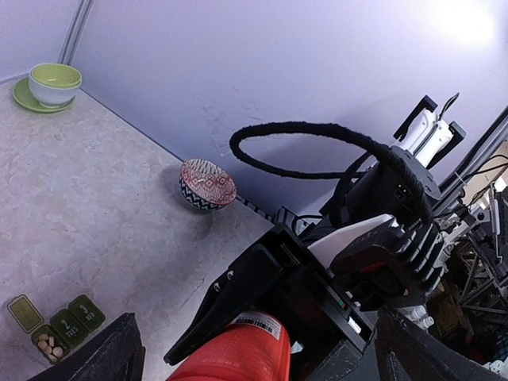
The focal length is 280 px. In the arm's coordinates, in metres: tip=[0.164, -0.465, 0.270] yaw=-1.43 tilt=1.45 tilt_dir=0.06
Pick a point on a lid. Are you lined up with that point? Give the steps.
Lid: pixel (28, 317)
Going straight down, the gripper lands at: (232, 346)
Offset right in the image ≈ -0.134 m
Offset up in the image ≈ 0.047 m
Image right, in the arm's axes = (cos(yaw), sin(yaw)) = (cos(-1.43), sin(-1.43)) = (0.140, -0.990)
Image up, in the arm's axes = (-sin(yaw), cos(yaw)) = (0.990, 0.140)
Move = offset right × image right + offset up × image up = -0.134 × (0.140, -0.990) + 0.047 × (0.990, 0.140) = (0.028, 0.139) m
New position = tip + move = (0.164, -0.465) + (0.028, 0.139) = (0.192, -0.326) m
Length of the move = √(0.028² + 0.139²) = 0.142 m
Lined up (within 0.02 m)? 0.142 ≥ 0.02, so no
